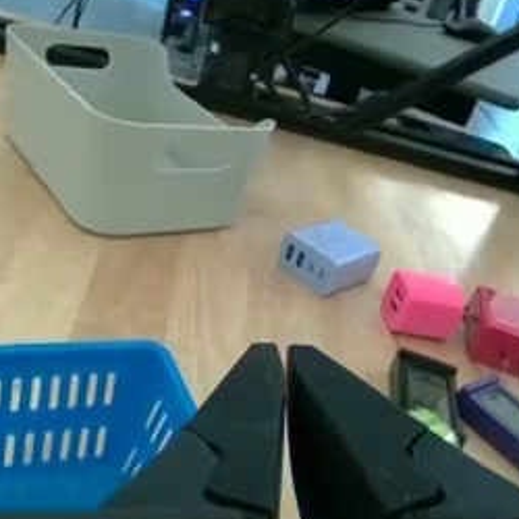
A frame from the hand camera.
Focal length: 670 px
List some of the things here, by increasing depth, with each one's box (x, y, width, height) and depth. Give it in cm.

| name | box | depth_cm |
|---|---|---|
| beige plastic bin | [6, 25, 268, 210] | 40.5 |
| pink box | [382, 270, 83, 70] | 41.8 |
| light purple box | [278, 220, 102, 77] | 43.6 |

